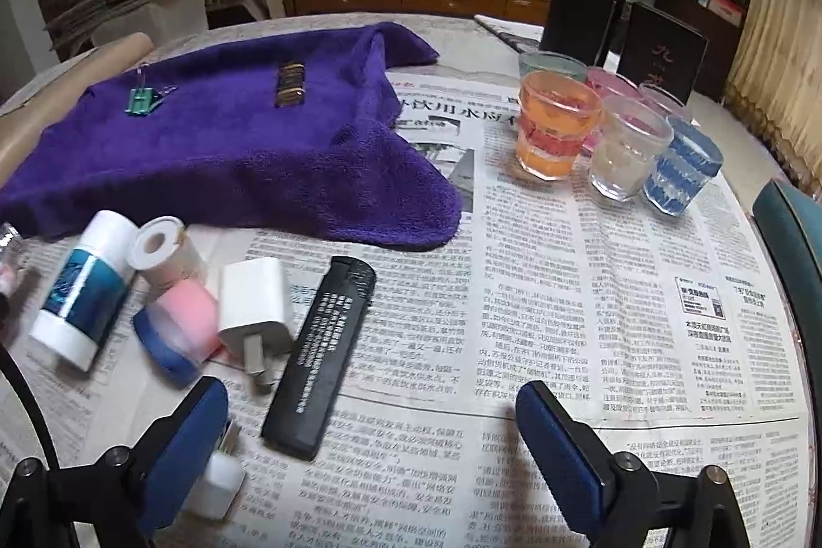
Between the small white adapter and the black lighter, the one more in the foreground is the small white adapter.
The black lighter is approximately 0.020 m in width.
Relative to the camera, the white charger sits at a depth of 0.120 m.
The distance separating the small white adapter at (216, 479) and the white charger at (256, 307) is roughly 0.060 m.
